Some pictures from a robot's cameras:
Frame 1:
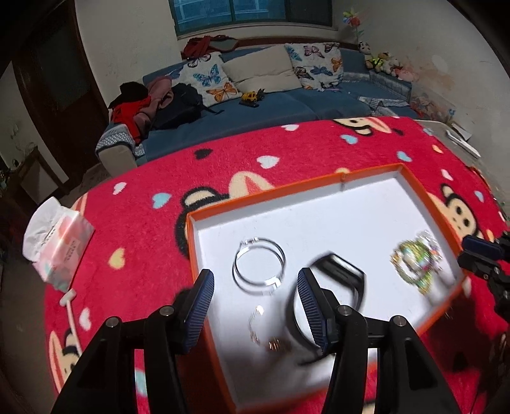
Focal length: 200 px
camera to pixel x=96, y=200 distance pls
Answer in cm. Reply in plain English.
Around 28 centimetres.

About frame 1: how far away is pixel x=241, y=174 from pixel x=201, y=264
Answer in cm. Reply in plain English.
Straight line: 14 centimetres.

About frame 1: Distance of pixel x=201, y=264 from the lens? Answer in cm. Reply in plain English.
19 centimetres, roughly.

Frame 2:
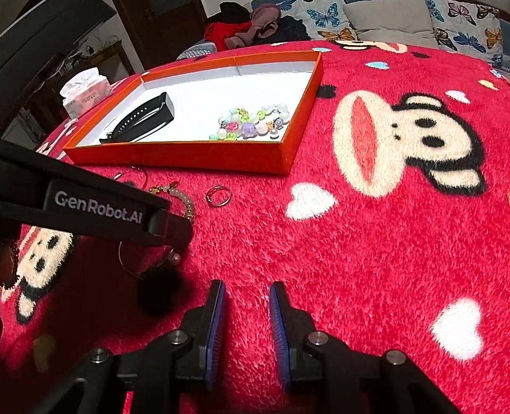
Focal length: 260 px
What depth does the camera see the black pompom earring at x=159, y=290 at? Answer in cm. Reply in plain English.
Estimated at 14 centimetres.

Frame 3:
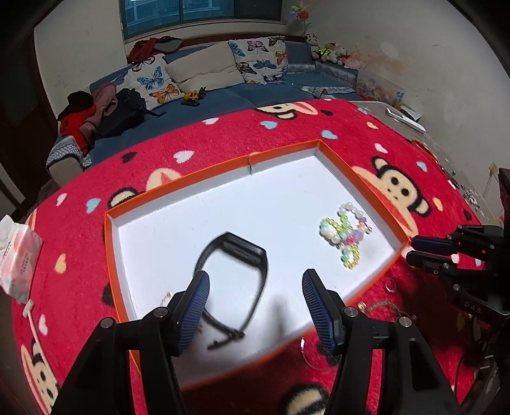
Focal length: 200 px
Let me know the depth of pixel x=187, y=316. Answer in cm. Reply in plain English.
Approximately 8 centimetres.

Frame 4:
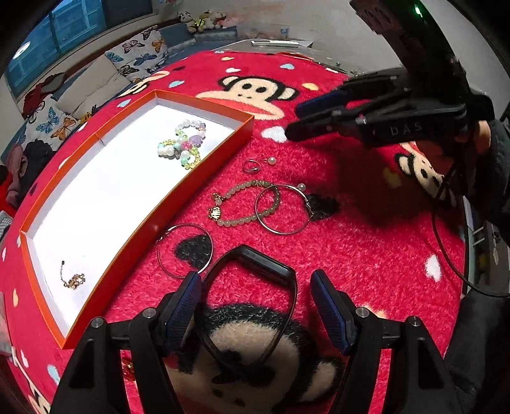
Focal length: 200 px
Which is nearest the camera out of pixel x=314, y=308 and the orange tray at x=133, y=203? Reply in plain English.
Going with pixel x=314, y=308.

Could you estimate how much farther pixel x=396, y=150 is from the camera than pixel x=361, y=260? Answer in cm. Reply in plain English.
Estimated 7 centimetres.

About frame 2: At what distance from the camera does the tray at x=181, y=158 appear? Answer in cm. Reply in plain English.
20 centimetres.

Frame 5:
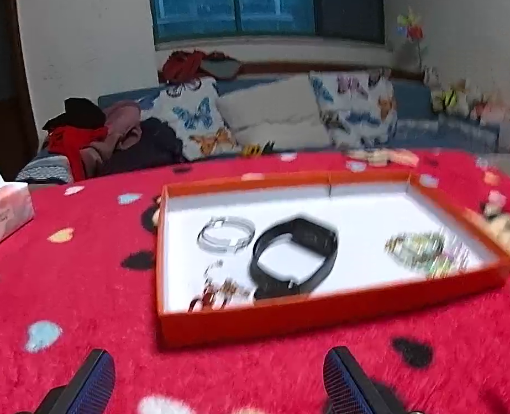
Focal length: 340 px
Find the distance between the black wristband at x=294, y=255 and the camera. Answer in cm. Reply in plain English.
I'd say 29 centimetres.

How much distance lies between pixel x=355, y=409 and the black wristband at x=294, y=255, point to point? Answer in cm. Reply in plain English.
I get 21 centimetres.

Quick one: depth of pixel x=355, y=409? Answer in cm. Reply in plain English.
The camera is 8 centimetres from pixel x=355, y=409.

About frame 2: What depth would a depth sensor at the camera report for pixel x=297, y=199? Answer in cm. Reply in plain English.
The camera is 17 centimetres from pixel x=297, y=199.

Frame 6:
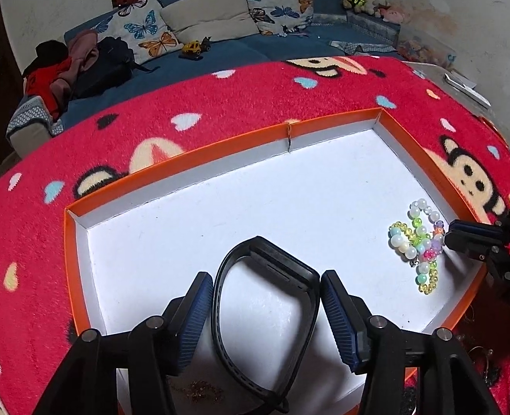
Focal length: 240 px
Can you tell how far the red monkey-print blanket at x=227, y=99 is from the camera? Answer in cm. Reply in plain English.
That's 25 centimetres.

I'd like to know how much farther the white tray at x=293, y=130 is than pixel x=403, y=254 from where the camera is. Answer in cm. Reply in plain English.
The white tray at x=293, y=130 is farther by 3 centimetres.

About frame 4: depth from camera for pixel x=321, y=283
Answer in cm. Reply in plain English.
Close to 10 centimetres.

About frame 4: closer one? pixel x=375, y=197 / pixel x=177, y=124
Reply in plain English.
The nearer one is pixel x=375, y=197.

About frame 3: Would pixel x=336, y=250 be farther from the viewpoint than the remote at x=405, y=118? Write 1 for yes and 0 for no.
0

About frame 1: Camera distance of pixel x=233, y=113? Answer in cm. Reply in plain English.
The camera is 109 centimetres from pixel x=233, y=113.

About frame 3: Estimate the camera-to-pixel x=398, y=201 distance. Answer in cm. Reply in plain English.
Pixel x=398, y=201 sits about 25 centimetres away.

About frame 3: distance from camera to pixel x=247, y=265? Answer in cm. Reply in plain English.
Estimated at 19 centimetres.

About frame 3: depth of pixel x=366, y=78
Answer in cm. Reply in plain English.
Close to 121 centimetres.

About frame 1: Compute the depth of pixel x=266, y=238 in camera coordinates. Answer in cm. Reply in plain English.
Its depth is about 20 centimetres.

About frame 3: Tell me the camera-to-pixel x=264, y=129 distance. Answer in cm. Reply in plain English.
32 centimetres or so.

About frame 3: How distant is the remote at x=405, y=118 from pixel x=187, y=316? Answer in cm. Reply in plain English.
About 75 centimetres.

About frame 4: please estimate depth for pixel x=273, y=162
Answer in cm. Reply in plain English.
Somewhere near 20 centimetres.

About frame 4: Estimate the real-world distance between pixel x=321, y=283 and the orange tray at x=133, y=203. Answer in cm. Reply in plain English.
18 centimetres

